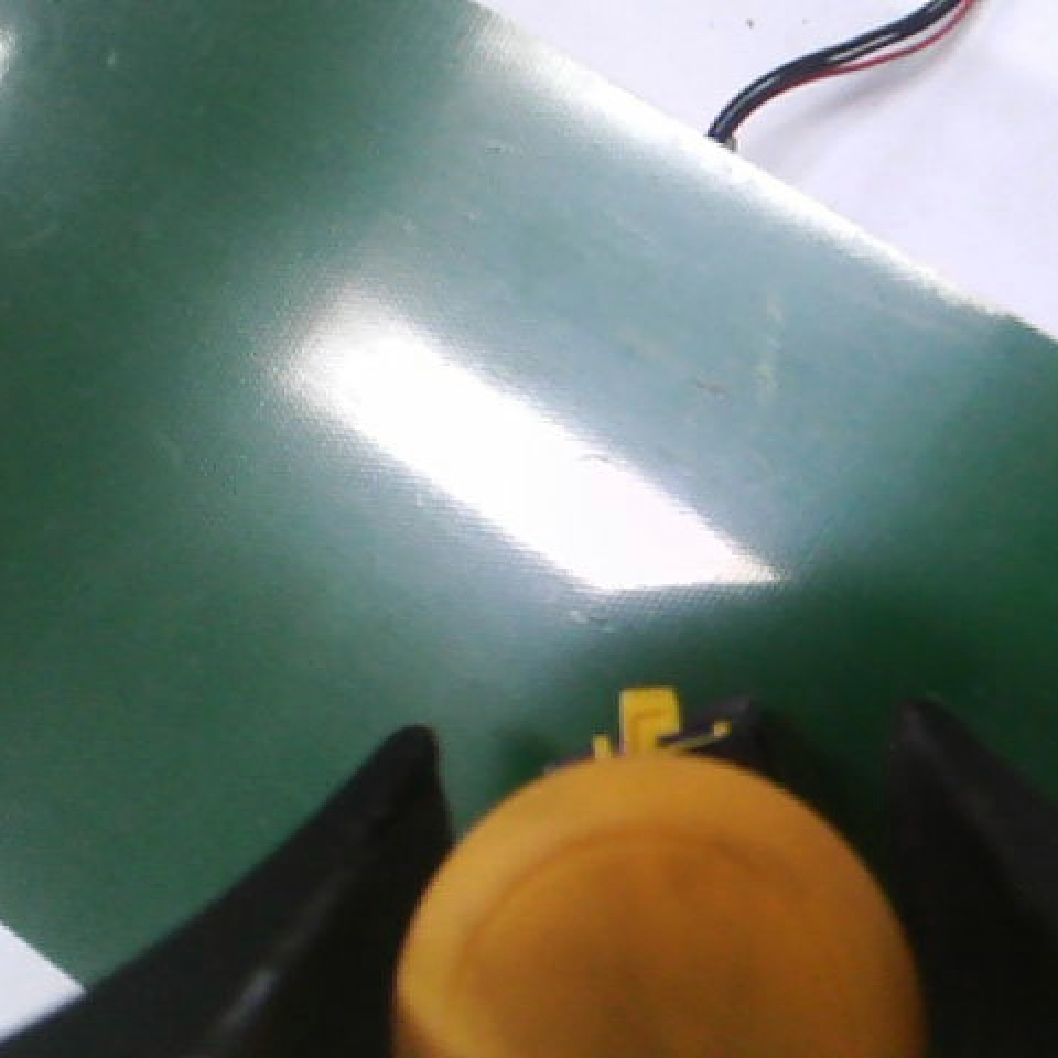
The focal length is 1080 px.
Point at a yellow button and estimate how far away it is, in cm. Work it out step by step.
Position in the image: (657, 926)
Endpoints: (419, 907), (887, 907)
Size in the image = 887 − 419 = 468 px
Physical size ≈ 3.8 cm
Distance = focal length × physical size ÷ size in the image = 1080 × 3.8 ÷ 468 = 8.8 cm
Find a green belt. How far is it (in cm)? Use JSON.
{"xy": [397, 441], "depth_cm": 15.7}
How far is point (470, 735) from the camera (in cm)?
15.1
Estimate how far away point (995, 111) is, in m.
0.233
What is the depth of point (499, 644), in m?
0.152
